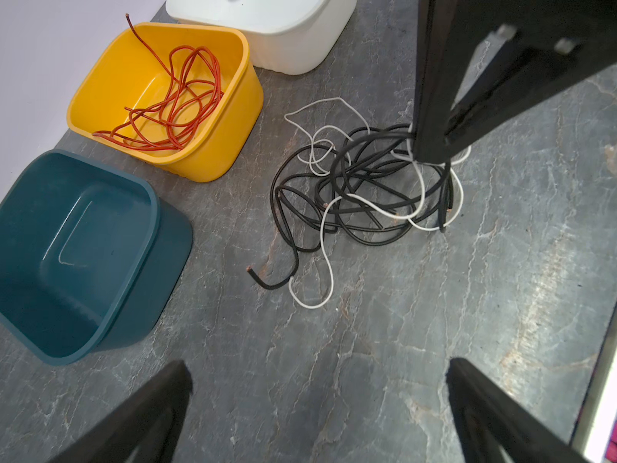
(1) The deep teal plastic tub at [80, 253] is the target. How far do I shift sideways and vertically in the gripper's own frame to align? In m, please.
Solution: 0.296m left, 0.090m down
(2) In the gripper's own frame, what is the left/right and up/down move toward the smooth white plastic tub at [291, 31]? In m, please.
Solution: 0.018m left, 0.136m up
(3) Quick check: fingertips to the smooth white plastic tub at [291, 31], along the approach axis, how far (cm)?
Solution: roughly 25.7cm
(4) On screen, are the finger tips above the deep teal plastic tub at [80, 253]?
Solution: no
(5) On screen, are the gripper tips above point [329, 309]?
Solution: no
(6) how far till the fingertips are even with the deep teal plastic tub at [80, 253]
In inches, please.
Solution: roughly 9.0in
